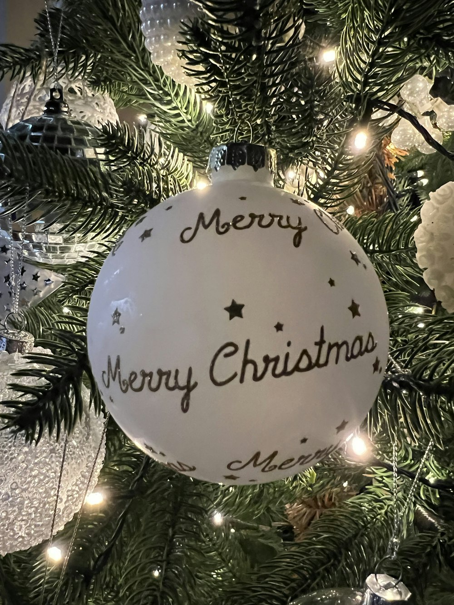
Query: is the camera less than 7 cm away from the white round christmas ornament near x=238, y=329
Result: no
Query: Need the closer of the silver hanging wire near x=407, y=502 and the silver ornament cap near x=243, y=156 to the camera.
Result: the silver ornament cap
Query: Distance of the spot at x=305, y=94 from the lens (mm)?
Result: 245 mm
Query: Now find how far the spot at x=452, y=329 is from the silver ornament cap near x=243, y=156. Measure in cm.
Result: 9.6 cm
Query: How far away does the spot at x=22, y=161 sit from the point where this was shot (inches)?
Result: 8.9 in
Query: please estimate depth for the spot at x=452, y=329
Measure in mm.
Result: 244 mm
